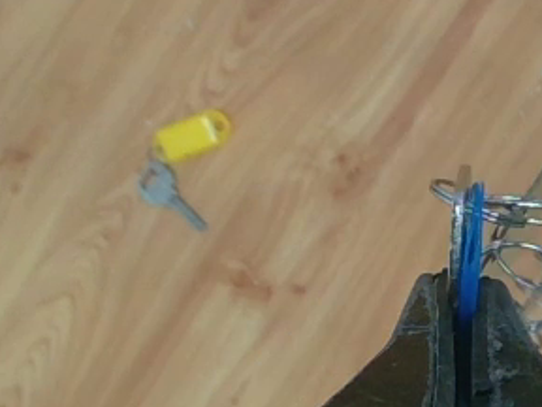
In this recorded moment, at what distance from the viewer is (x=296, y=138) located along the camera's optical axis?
0.481m

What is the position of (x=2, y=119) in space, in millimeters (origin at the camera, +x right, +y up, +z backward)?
(-165, 54, -573)

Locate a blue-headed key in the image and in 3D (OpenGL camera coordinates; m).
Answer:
(469, 238), at (0.030, -0.005, -0.122)

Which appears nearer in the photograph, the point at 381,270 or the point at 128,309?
the point at 381,270

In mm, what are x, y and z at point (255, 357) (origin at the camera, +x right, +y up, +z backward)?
(-7, -89, -488)

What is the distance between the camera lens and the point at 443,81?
0.442 metres

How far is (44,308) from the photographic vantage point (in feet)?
1.816

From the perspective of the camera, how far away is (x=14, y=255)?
1.855ft

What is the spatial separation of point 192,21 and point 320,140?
0.112 meters

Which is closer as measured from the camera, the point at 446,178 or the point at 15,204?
the point at 446,178

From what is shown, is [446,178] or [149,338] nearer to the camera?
[446,178]

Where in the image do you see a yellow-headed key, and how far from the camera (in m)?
(191, 136), 0.502 m

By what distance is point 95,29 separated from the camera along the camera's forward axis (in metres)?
0.545

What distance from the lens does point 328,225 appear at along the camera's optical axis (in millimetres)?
470

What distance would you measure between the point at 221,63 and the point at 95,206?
12.0 centimetres

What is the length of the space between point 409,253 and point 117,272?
0.608ft

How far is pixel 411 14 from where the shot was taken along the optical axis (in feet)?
1.482

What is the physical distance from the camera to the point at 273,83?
0.488 meters

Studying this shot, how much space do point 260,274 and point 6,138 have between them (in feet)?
0.646
